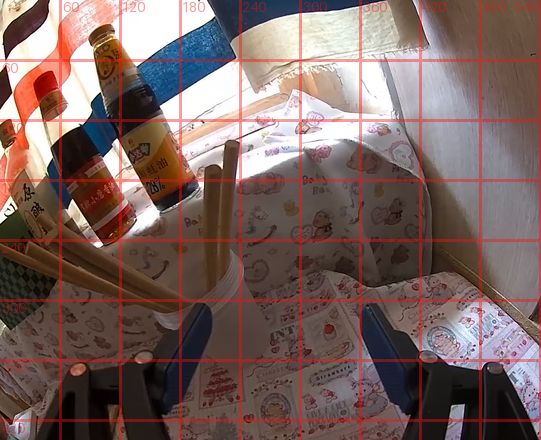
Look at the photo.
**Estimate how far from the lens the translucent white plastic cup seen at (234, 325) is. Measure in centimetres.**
20.5 centimetres

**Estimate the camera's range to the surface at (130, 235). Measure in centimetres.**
26.0 centimetres

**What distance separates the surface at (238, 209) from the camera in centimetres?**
26.1 centimetres

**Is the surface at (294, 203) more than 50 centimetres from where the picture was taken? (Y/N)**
N

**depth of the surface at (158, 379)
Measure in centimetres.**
6.3 centimetres

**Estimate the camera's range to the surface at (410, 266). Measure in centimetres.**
33.0 centimetres

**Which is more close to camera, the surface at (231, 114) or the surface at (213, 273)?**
the surface at (213, 273)

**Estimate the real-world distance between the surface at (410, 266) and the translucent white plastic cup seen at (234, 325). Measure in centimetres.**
27.4 centimetres

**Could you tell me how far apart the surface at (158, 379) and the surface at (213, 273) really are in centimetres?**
11.2 centimetres

